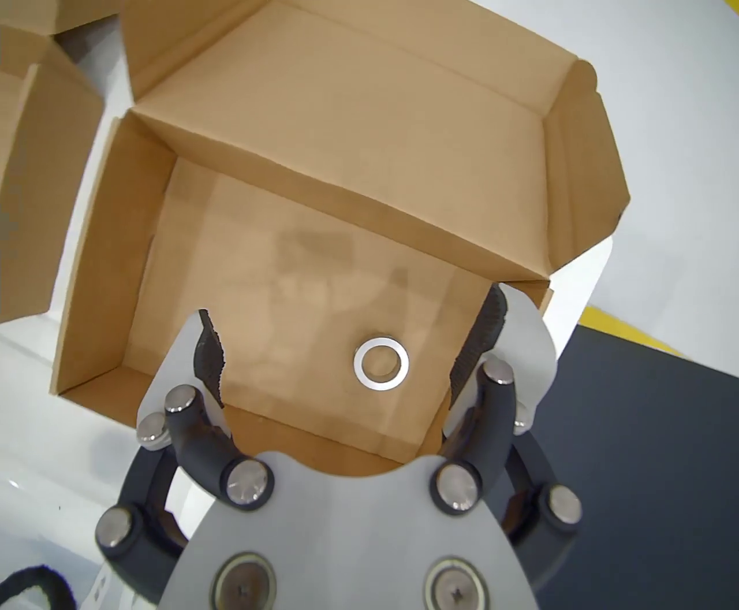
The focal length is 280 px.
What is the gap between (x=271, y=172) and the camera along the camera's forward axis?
0.646 ft

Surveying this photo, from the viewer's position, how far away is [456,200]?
19.4 cm

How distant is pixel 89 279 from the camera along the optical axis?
0.640 feet

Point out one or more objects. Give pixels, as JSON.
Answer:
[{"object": "dark floor mat", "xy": [647, 461]}, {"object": "ring", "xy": [359, 364]}]

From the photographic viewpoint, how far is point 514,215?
20.1 cm

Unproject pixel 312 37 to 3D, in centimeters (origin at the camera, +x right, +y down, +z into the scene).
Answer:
(-3.4, -23.0, 23.3)

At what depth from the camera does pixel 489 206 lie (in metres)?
0.20

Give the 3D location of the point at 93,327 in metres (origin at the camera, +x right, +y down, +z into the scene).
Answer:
(-0.203, 0.025, 0.213)

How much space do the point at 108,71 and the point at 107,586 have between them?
0.50 metres

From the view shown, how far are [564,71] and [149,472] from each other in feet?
1.40

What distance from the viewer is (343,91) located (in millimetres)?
213

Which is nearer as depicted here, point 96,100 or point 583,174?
point 583,174

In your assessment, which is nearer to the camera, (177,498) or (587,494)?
(177,498)

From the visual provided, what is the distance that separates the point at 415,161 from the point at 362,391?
206mm

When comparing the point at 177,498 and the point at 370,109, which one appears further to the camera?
the point at 177,498

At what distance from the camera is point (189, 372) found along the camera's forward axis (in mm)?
87

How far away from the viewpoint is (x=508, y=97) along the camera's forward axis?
0.26 meters

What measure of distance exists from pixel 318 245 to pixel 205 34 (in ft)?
0.58
